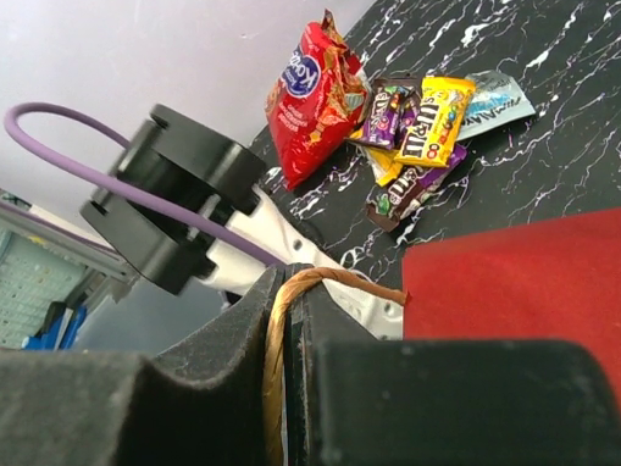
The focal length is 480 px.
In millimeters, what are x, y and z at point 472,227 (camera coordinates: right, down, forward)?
(178, -6, 524)

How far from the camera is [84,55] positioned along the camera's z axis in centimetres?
71.4

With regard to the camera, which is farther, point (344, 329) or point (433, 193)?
point (433, 193)

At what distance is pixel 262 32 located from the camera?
31.99 inches

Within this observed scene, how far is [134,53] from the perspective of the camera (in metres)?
0.74

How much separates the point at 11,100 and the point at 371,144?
54.2cm

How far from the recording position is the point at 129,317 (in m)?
0.85

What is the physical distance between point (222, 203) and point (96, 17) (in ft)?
1.83

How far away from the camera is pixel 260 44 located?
0.82m

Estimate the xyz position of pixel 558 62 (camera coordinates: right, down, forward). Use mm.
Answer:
(283, -195, 537)

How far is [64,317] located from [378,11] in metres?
0.82

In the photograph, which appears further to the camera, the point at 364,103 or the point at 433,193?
the point at 364,103

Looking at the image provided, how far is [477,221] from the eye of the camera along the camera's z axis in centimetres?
50.6

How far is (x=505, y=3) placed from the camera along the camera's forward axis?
0.63 m

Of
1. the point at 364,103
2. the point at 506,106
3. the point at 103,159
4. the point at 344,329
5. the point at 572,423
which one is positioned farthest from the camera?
the point at 103,159

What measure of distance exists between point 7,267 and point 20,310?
0.338 feet

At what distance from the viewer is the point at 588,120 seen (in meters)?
0.48

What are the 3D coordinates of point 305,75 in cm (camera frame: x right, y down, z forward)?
(-0.7, -22.5, 67.5)

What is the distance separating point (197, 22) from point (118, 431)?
2.701 ft

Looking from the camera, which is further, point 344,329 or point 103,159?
point 103,159

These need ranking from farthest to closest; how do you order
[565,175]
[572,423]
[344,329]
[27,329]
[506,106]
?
1. [27,329]
2. [506,106]
3. [565,175]
4. [344,329]
5. [572,423]

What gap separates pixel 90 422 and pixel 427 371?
25 mm

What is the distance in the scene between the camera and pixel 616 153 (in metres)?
0.45
